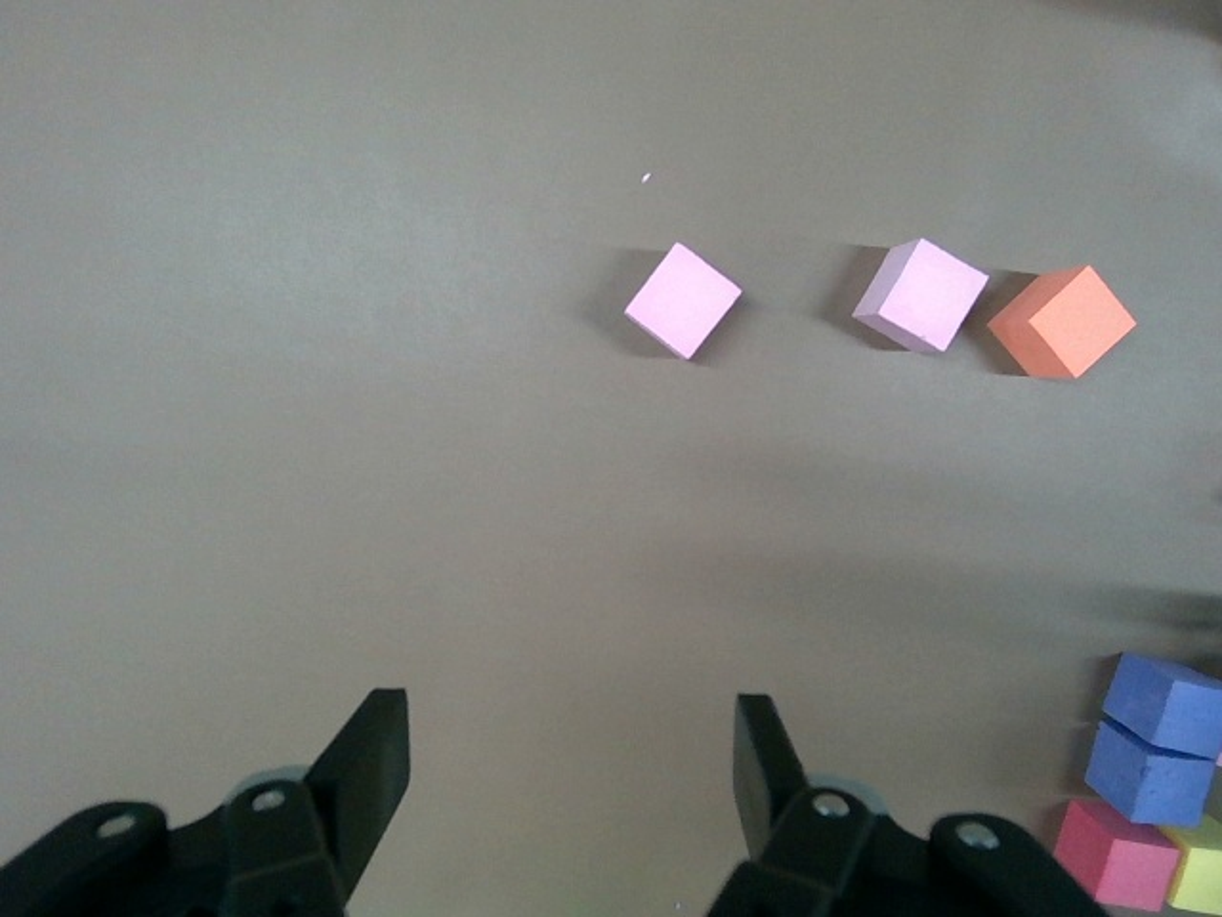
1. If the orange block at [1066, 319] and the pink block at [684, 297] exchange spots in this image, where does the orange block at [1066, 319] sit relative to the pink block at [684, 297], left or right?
left
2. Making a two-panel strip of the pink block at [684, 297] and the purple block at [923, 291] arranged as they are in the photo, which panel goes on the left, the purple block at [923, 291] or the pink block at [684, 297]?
the pink block
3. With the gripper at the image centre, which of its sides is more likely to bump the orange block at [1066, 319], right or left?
right
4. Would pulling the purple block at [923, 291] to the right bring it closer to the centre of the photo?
no
